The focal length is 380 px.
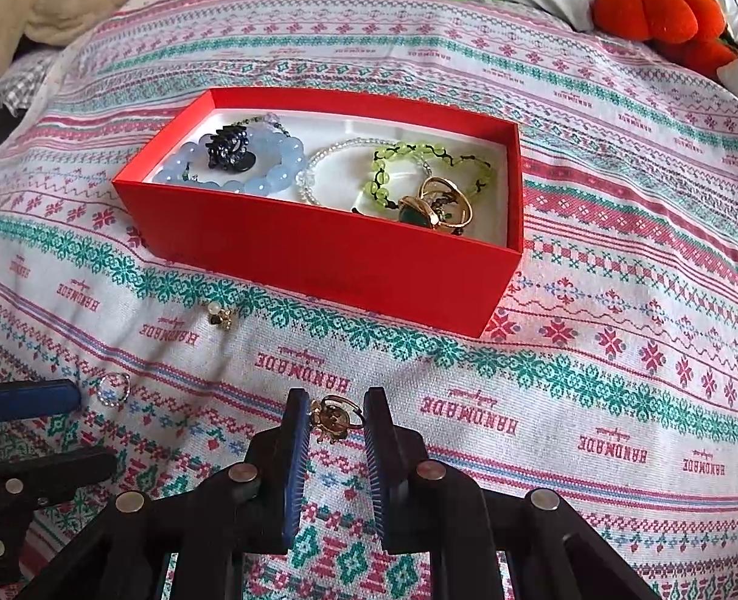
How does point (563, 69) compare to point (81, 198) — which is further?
point (563, 69)

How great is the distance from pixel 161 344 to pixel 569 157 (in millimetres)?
276

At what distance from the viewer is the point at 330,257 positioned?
0.465 ft

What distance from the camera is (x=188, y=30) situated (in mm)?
348

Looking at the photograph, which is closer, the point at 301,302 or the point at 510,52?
the point at 301,302

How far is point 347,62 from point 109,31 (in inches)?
18.97

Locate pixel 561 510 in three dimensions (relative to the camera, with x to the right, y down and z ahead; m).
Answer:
(0.042, 0.045, 0.063)

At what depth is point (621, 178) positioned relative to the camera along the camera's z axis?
0.21m

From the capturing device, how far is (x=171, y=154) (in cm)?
16.9

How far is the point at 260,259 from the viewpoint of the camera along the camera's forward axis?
0.16 meters

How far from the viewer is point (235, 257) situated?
0.530 feet

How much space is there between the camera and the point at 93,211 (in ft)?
0.59

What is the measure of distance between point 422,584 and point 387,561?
0.61 inches

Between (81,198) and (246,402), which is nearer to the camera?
(246,402)

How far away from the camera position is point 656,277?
17.2 cm

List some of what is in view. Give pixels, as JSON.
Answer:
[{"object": "gold ring", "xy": [335, 416]}]

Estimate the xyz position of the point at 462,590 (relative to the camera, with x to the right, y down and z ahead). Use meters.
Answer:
(0.016, 0.047, 0.046)

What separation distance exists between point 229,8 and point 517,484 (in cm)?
55.6
